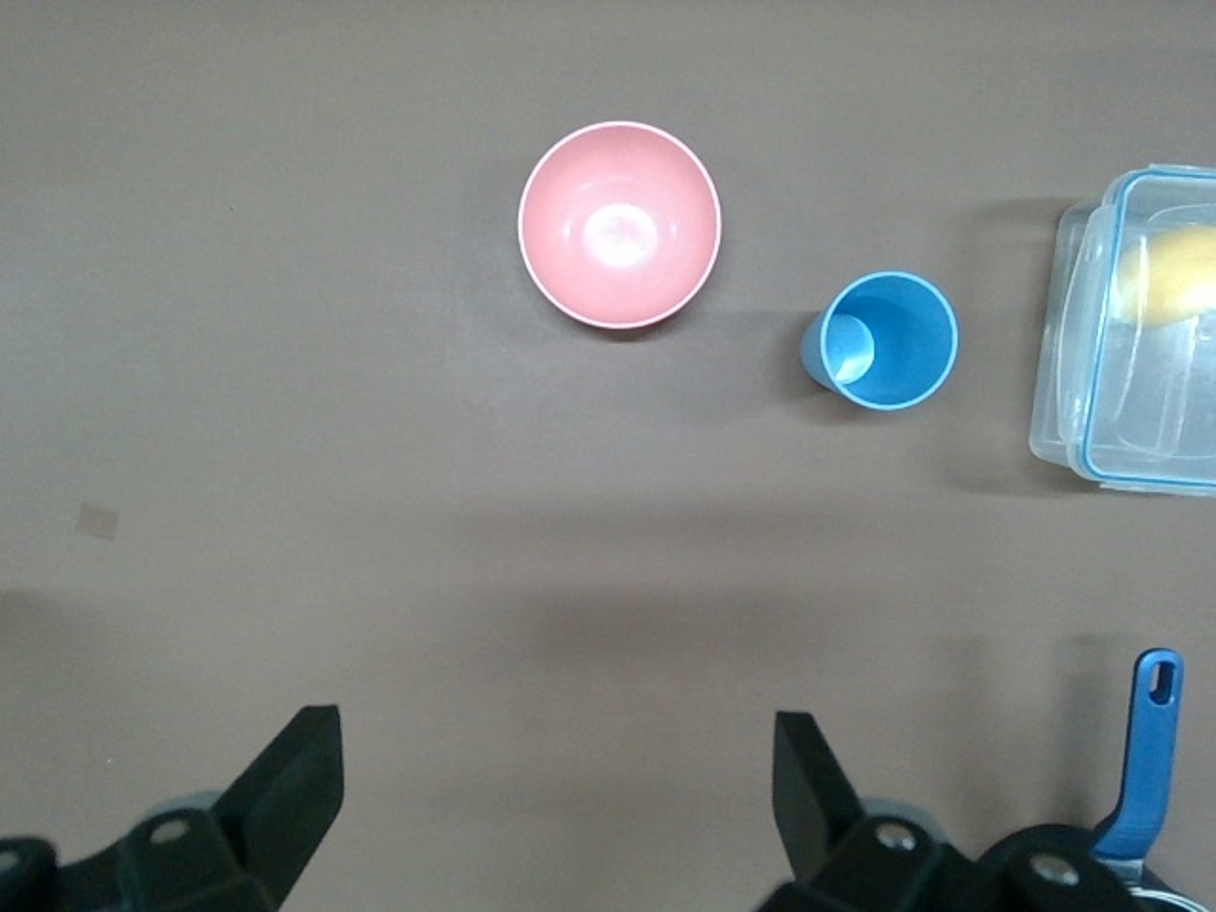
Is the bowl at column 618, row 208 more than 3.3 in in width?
yes
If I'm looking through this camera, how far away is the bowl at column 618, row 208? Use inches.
20.8
